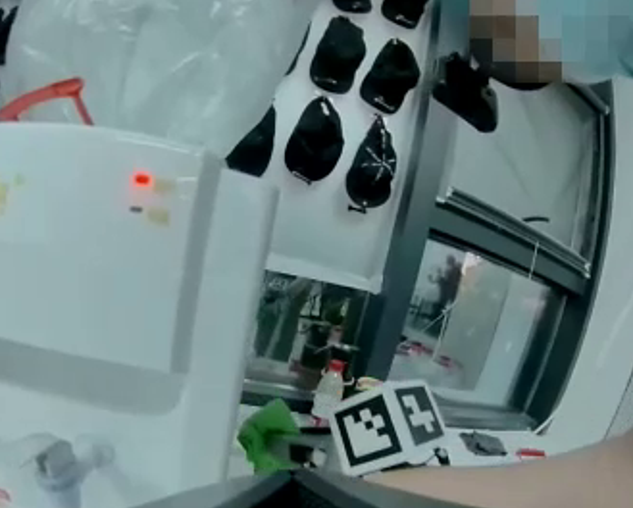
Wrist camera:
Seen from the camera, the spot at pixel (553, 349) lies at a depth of 99.4 cm.
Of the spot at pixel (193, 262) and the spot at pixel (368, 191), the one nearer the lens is the spot at pixel (193, 262).
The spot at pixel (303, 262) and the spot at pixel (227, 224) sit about 70.0 cm from each other.
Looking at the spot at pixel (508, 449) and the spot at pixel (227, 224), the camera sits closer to the spot at pixel (227, 224).
